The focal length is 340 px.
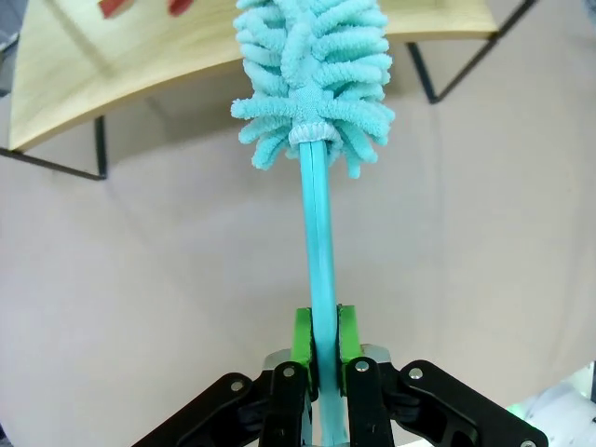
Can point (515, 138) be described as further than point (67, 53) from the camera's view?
Yes

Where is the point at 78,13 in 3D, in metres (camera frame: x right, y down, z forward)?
(-0.187, -0.181, 0.196)

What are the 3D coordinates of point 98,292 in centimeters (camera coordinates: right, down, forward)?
(-24.6, 7.7, 35.3)

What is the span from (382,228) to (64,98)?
32.1 centimetres

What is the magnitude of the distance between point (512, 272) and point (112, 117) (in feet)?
1.714

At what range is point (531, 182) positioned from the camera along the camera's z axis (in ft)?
1.151

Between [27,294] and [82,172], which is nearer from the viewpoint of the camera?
[82,172]

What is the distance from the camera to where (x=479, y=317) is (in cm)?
34.9

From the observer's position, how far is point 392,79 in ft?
1.162

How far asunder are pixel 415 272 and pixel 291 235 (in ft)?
0.461

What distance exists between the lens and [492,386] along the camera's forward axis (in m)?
0.347

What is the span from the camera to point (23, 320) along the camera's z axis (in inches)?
13.93

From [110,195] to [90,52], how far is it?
19.7 centimetres

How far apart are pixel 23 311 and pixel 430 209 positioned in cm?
55.4

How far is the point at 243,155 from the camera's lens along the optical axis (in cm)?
35.4

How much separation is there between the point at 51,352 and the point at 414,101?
56.9 cm

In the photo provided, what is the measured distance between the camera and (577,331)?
347 millimetres

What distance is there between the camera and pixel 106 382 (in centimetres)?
35.2

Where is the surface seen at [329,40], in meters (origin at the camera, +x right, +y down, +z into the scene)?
(0.011, -0.075, 0.119)

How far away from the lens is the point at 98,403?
1.154 ft

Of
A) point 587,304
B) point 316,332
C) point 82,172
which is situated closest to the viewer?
point 316,332

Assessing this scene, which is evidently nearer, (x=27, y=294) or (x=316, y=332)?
(x=316, y=332)

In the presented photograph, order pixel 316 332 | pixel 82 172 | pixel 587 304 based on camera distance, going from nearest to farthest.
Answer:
pixel 316 332
pixel 82 172
pixel 587 304
